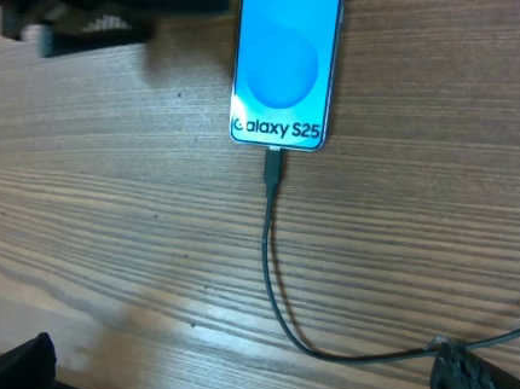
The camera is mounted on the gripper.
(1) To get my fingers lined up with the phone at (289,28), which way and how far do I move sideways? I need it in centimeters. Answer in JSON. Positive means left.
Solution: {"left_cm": -2.8}
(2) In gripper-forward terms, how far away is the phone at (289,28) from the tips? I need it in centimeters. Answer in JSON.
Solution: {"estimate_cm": 21.0}
